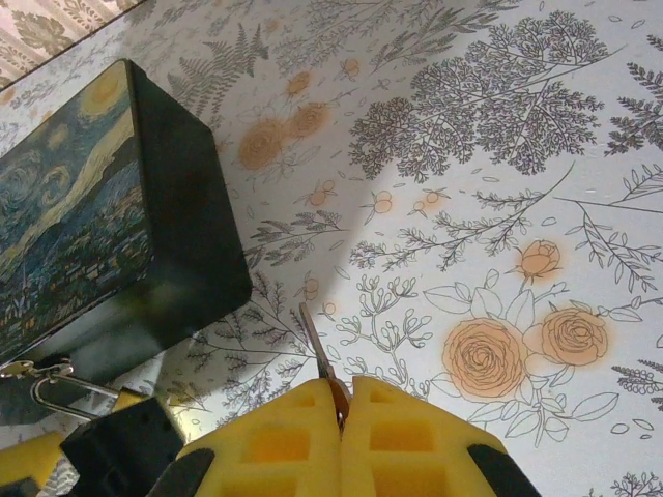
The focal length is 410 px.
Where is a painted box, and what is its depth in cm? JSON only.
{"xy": [122, 258], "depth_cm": 20.7}
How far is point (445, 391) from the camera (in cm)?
20.1
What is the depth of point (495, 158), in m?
0.228
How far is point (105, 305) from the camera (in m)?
0.207
